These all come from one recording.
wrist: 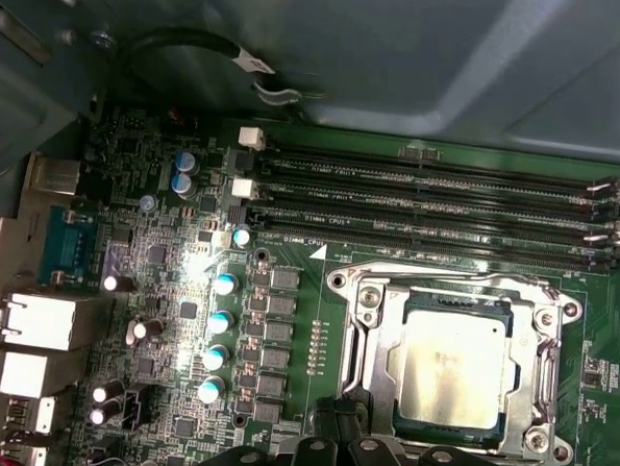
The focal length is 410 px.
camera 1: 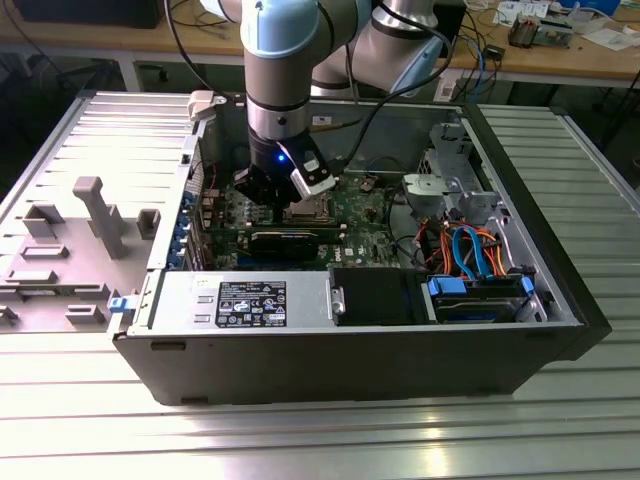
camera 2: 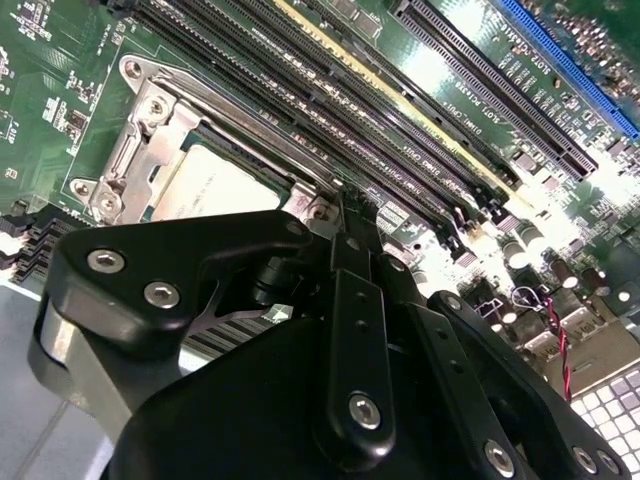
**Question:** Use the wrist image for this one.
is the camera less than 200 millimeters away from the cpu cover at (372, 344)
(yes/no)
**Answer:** Yes

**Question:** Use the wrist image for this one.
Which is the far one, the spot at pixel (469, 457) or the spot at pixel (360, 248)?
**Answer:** spot at pixel (360, 248)

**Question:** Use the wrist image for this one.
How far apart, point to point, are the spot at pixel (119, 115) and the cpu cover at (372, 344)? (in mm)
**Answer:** 141

